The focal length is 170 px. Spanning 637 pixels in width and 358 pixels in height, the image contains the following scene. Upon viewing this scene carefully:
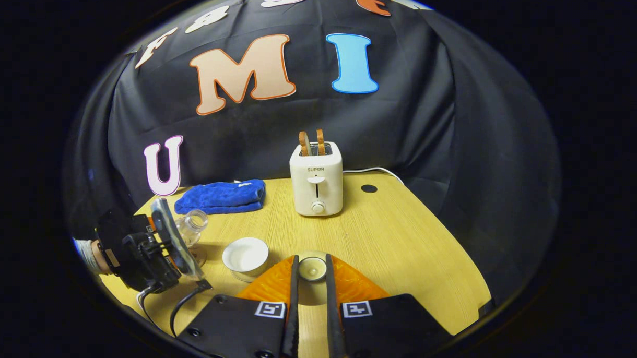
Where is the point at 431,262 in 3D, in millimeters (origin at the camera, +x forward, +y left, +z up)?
(242, -232, -188)

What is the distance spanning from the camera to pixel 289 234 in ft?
1.218

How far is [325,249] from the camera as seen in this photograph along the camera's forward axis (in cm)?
32.3

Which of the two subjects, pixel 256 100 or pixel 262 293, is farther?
pixel 256 100

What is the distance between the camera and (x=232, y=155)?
0.621 metres

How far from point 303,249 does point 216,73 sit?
0.714 metres

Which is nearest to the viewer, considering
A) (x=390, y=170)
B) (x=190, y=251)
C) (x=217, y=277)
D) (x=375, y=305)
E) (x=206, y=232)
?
(x=375, y=305)

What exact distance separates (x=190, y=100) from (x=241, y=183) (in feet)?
1.513

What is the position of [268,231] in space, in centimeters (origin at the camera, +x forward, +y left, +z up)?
(38.0, 12.2, -14.7)

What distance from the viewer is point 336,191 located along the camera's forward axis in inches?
15.63

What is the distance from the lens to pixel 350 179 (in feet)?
2.070

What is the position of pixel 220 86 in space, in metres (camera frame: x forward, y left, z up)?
(0.450, 0.357, 0.393)

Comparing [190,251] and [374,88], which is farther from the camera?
[374,88]

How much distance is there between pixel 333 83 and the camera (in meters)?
0.496

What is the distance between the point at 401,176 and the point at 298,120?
492mm

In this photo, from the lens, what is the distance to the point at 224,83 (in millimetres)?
447

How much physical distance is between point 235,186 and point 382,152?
1.912 ft

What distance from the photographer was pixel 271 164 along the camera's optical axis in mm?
650

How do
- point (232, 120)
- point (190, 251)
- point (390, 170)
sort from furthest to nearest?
point (390, 170) → point (232, 120) → point (190, 251)

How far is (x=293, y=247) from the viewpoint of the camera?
13.01 inches

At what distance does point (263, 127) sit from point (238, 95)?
7.02 inches

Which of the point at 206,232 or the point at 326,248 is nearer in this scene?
the point at 326,248

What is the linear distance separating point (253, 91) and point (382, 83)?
46.2cm
